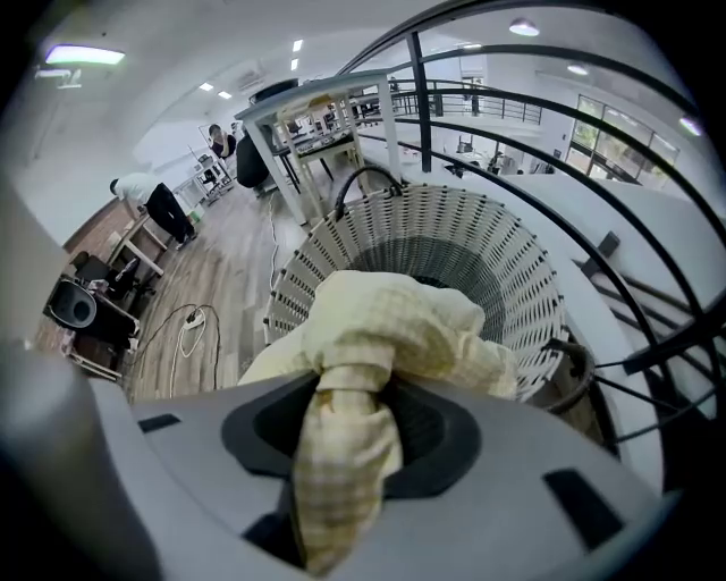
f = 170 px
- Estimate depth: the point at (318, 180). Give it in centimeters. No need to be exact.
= 154
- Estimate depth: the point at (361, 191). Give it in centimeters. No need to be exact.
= 121
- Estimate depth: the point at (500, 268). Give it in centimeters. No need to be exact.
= 28
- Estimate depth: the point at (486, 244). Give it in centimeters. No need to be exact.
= 30
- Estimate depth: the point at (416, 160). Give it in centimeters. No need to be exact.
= 107
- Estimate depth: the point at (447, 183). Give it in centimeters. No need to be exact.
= 83
